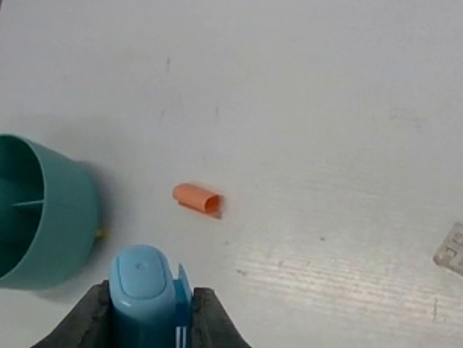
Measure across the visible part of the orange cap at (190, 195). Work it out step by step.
Physical size ≈ 4.7 cm
Endpoints: (173, 189), (221, 207)
Size in the image = √((221 − 173)² + (207 − 189)²) = 51 px
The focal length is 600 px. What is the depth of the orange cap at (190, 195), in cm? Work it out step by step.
Distance = focal length × physical size ÷ size in the image = 600 × 4.7 ÷ 51 = 55.3 cm
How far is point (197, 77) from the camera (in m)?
0.581
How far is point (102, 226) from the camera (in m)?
0.611
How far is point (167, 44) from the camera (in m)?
0.610
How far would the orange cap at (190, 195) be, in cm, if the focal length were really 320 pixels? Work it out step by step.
Distance = focal length × physical size ÷ size in the image = 320 × 4.7 ÷ 51 = 29.5 cm
